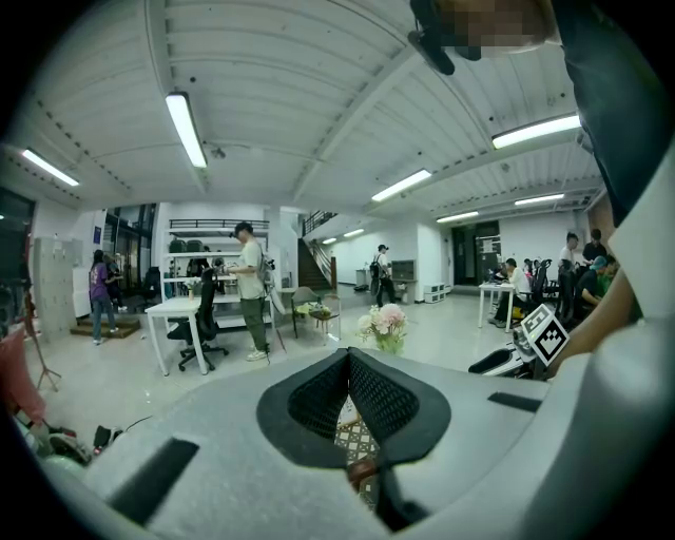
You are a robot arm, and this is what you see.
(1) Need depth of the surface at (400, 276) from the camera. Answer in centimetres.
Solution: 475.5 centimetres
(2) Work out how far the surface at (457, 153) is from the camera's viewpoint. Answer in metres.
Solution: 1.858 metres
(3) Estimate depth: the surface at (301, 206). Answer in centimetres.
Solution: 355.5 centimetres
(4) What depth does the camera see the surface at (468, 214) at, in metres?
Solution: 3.519 metres
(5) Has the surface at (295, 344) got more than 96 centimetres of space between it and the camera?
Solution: Yes
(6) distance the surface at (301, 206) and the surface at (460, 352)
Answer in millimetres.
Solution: 4077 millimetres
